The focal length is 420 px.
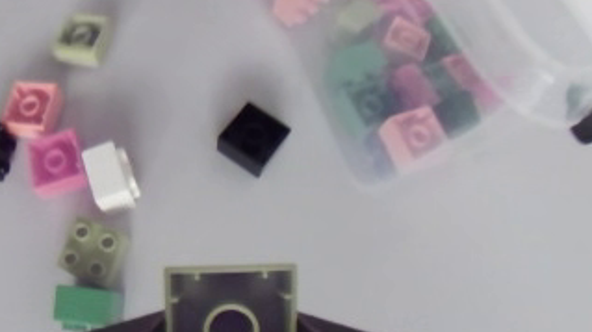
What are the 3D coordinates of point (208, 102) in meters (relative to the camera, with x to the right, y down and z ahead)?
(-0.056, -0.042, 0.272)

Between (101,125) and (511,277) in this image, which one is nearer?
(101,125)

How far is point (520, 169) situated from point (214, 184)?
9.51 inches

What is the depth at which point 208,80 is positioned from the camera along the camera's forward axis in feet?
0.91

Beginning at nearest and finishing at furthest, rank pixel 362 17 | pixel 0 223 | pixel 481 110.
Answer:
pixel 481 110 → pixel 362 17 → pixel 0 223

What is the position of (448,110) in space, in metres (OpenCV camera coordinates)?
(0.060, -0.023, 0.159)

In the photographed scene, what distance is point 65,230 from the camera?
0.22 m

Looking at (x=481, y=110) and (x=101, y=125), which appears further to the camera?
(x=101, y=125)

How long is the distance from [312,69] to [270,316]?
0.688 ft

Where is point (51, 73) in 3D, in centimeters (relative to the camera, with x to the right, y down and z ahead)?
(-16.9, -7.0, 25.7)

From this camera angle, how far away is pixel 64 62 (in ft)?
0.86

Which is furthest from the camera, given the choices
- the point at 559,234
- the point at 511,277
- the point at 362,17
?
the point at 559,234

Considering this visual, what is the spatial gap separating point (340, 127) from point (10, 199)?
0.21m

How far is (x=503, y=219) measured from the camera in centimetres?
28.9

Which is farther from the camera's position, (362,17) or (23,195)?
(23,195)

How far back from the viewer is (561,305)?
27.6 cm

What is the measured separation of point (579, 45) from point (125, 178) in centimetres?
29.4

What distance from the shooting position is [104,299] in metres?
0.18

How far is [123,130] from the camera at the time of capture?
252mm

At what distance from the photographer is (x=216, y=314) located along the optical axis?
0.10 meters

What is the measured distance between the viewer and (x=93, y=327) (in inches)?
7.11

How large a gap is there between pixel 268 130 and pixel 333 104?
1.87 inches

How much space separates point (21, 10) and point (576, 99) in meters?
0.36
